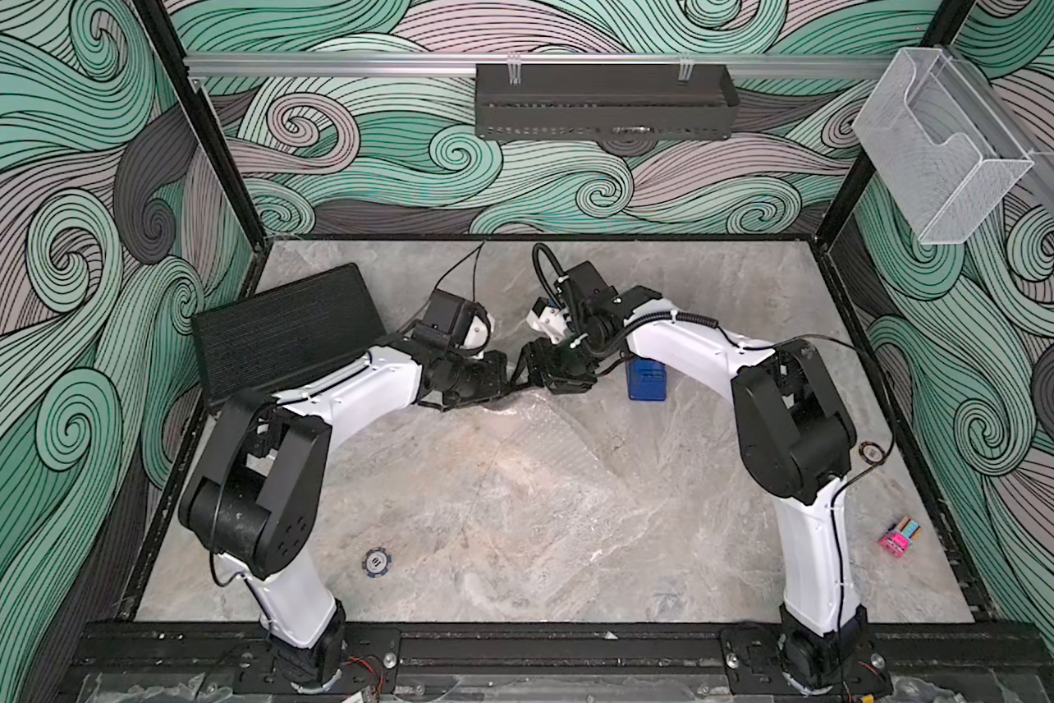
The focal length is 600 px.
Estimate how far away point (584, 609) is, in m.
0.79
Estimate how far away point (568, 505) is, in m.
0.88
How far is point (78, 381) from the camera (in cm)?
77.6
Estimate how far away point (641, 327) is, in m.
0.68
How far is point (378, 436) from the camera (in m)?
0.95
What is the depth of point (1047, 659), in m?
0.75
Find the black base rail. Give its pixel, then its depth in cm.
(235, 652), 74.9 cm
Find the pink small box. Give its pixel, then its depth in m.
(896, 540), 0.821 m
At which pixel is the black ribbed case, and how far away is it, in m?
(245, 349), 0.996 m
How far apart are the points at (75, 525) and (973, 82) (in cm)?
136.7
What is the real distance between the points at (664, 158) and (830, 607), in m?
0.78
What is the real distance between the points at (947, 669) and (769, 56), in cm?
89.3
